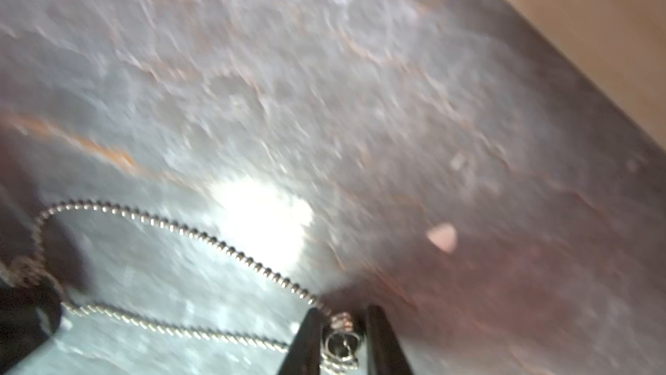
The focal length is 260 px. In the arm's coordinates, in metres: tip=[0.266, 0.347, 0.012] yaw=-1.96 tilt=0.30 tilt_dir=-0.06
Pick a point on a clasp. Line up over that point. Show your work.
Clasp: at (341, 340)
Where the gripper would land: (344, 324)
Offset right in the image ≈ -0.001 m
Offset up in the image ≈ -0.006 m
Image right, in the arm's axes = (cos(yaw), sin(yaw)) = (cos(-1.96), sin(-1.96)) = (-0.379, -0.925)
Image up, in the arm's axes = (-sin(yaw), cos(yaw)) = (0.925, -0.379)
Move = offset right × image right + offset up × image up = -0.001 × (-0.379, -0.925) + (-0.006) × (0.925, -0.379) = (-0.005, 0.003) m
Target = tip + move = (0.266, 0.347) + (-0.005, 0.003) = (0.261, 0.350) m
Distance to move = √((-0.005)² + 0.003²) = 0.006 m
Lined up before the move (within 0.02 m)? 0.006 < 0.02, so yes
